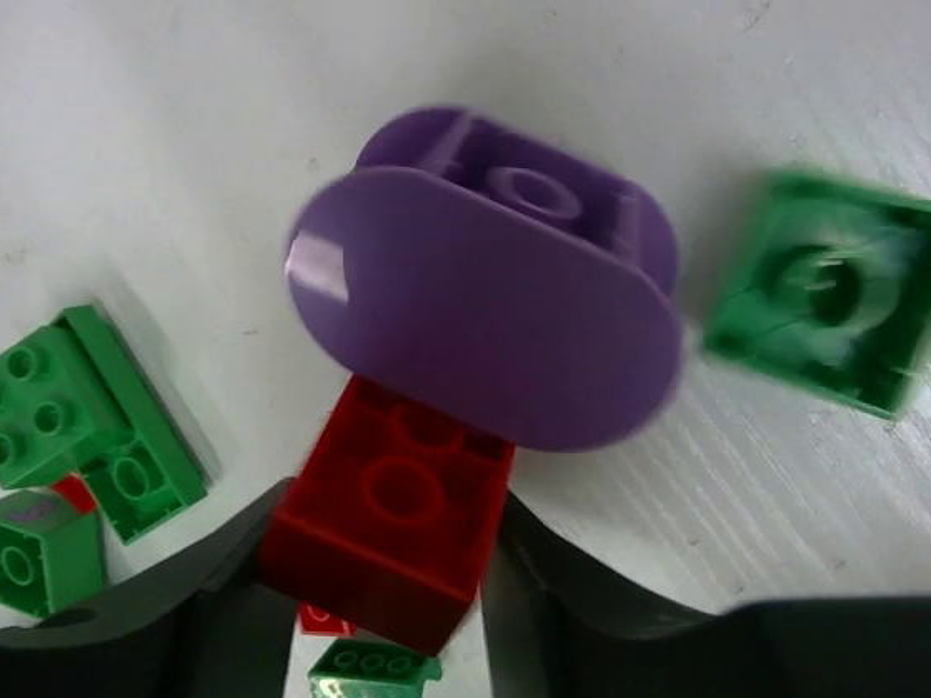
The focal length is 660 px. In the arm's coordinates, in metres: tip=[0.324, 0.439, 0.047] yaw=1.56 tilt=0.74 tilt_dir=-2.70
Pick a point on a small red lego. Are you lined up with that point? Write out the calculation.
Small red lego: at (382, 532)
Where the gripper would land, going straight down: (414, 469)
Error right in the image ≈ 0.020 m (as if seen from straight overhead; perspective puts the point's pixel left of the landing spot)
Error up in the image ≈ 0.012 m (as if seen from straight overhead; perspective puts the point's pixel below the landing spot)
Image right, in the arm's axes = (cos(yaw), sin(yaw)) = (cos(1.56), sin(1.56)) = (0.011, 1.000)
Image up, in the arm's axes = (-sin(yaw), cos(yaw)) = (-1.000, 0.011)
Move = error right × image right + error up × image up = 0.020 × (0.011, 1.000) + 0.012 × (-1.000, 0.011) = (-0.012, 0.020) m
Target = tip + move = (0.324, 0.439) + (-0.012, 0.020) = (0.312, 0.459) m
Length of the move = √((-0.012)² + 0.020²) = 0.023 m
Lined up (within 0.02 m)? 0.023 ≥ 0.02, so no
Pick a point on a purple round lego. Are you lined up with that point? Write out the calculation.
Purple round lego: at (485, 274)
Where the gripper would land, going straight down: (414, 469)
Error right in the image ≈ 0.033 m
Error up in the image ≈ 0.048 m
Image right, in the arm's axes = (cos(yaw), sin(yaw)) = (cos(1.56), sin(1.56)) = (0.011, 1.000)
Image up, in the arm's axes = (-sin(yaw), cos(yaw)) = (-1.000, 0.011)
Move = error right × image right + error up × image up = 0.033 × (0.011, 1.000) + 0.048 × (-1.000, 0.011) = (-0.048, 0.034) m
Target = tip + move = (0.324, 0.439) + (-0.048, 0.034) = (0.276, 0.473) m
Length of the move = √((-0.048)² + 0.034²) = 0.059 m
Lined up (within 0.02 m)? 0.059 ≥ 0.02, so no
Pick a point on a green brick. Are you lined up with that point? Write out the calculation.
Green brick: at (37, 548)
Where the gripper would land, going straight down: (414, 469)
Error right in the image ≈ -0.119 m
Error up in the image ≈ -0.035 m
Image right, in the arm's axes = (cos(yaw), sin(yaw)) = (cos(1.56), sin(1.56)) = (0.011, 1.000)
Image up, in the arm's axes = (-sin(yaw), cos(yaw)) = (-1.000, 0.011)
Move = error right × image right + error up × image up = -0.119 × (0.011, 1.000) + (-0.035) × (-1.000, 0.011) = (0.034, -0.119) m
Target = tip + move = (0.324, 0.439) + (0.034, -0.119) = (0.358, 0.320) m
Length of the move = √(0.034² + (-0.119)²) = 0.124 m
Lined up (within 0.02 m)? 0.124 ≥ 0.02, so no
